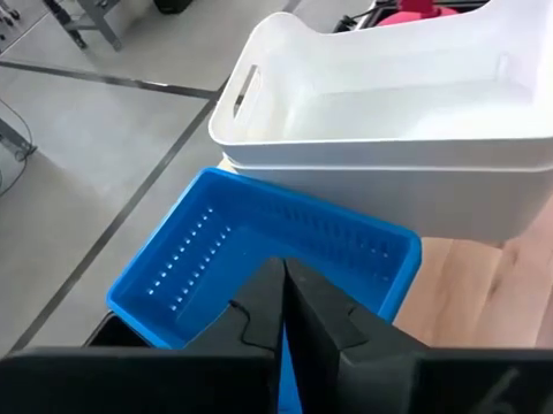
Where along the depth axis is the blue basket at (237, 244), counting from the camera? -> 289 mm.
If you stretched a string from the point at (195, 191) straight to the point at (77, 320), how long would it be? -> 1652 mm.
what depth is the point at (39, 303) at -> 1739 mm.
